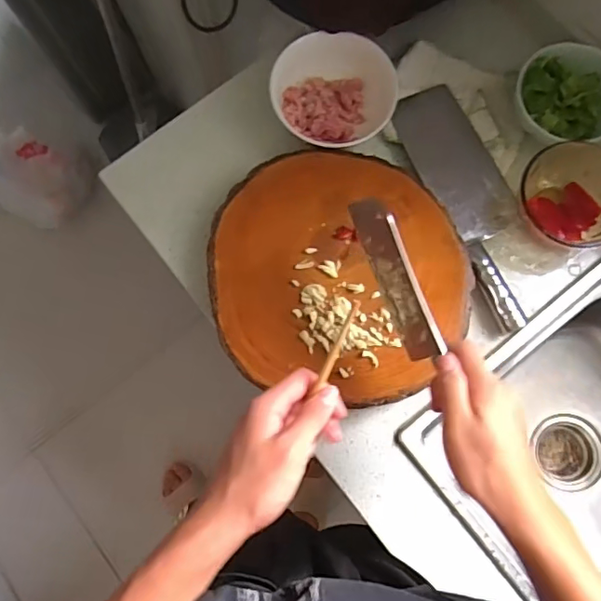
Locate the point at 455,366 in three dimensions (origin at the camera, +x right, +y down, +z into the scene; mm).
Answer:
(127, 54, 437)

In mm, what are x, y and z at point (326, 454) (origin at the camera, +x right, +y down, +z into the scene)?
(29, 174, 602)

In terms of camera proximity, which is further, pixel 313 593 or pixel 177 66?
pixel 177 66

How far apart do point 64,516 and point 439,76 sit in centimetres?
151.8

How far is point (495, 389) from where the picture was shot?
41.4 cm

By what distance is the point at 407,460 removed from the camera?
1.986 ft

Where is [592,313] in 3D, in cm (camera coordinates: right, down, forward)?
(42.6, 1.8, 77.8)

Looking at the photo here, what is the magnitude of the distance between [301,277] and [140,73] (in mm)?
877

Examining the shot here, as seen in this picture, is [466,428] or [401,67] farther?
[401,67]

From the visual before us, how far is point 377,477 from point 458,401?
232 millimetres

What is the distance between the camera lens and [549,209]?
626mm

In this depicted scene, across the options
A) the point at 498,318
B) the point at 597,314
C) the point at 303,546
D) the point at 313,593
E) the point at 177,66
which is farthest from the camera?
the point at 177,66

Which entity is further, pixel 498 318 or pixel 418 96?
pixel 418 96

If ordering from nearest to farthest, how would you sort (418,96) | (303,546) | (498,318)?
(303,546)
(498,318)
(418,96)

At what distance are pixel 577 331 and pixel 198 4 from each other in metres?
0.82

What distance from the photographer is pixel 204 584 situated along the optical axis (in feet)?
1.24

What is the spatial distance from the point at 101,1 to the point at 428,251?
2.754ft

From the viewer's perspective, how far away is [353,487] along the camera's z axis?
600 millimetres

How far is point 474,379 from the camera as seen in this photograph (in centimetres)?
42.2

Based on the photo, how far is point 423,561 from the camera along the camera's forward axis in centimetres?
58.7

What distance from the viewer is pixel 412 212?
1.983 feet

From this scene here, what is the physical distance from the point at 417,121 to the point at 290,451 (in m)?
0.47

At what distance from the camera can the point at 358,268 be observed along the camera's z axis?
59.7 cm
